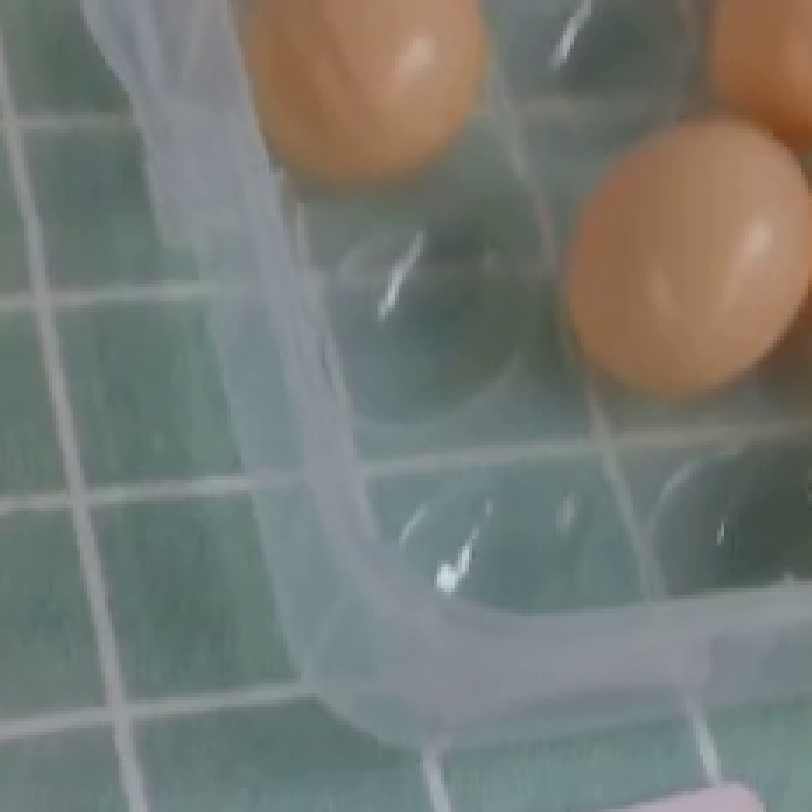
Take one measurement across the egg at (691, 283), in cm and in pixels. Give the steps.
Physical size ≈ 4.9 cm
Endpoints: (691, 124), (691, 393)
Apparent size = 393 - 124 = 269 px
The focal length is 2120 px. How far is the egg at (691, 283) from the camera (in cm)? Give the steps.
Distance from the camera = focal length × physical size / apparent size = 2120 × 4.9 / 269 = 38.6 cm
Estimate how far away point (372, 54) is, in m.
0.388
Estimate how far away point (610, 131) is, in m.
0.433
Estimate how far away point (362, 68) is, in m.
0.387
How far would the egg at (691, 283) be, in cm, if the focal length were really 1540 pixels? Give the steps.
Distance from the camera = focal length × physical size / apparent size = 1540 × 4.9 / 269 = 28.1 cm
